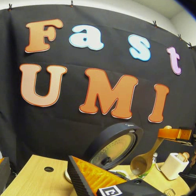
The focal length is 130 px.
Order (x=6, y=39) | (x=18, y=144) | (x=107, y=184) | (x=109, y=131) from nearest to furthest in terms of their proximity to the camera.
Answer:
(x=107, y=184) < (x=109, y=131) < (x=6, y=39) < (x=18, y=144)

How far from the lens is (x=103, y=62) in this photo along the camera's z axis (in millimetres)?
853

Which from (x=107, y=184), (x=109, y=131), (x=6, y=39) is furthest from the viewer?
(x=6, y=39)

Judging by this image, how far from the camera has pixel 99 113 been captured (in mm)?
858

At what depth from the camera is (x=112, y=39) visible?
87.1 cm

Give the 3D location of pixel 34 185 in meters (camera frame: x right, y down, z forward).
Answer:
(-0.245, 0.493, 0.422)

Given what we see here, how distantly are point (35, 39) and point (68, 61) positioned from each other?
0.316m

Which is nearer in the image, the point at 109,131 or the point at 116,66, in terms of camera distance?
the point at 109,131

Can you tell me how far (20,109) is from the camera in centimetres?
80.7

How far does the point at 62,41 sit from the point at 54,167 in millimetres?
969

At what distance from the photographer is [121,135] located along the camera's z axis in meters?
0.378

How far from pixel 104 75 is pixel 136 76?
0.845 ft

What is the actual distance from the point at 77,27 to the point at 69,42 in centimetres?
16.9

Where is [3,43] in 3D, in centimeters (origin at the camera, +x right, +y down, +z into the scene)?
(-67.0, -52.2, 70.7)

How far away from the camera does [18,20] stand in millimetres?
714

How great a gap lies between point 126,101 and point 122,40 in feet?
1.658

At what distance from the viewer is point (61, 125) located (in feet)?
2.708

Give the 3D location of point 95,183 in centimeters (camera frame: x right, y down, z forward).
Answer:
(0.9, 8.4, 9.2)

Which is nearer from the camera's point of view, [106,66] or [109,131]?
[109,131]

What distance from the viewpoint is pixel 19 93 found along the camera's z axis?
2.591ft

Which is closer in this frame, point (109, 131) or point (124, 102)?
point (109, 131)

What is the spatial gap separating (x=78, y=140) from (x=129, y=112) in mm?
423

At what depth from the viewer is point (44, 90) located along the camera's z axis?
2.594ft
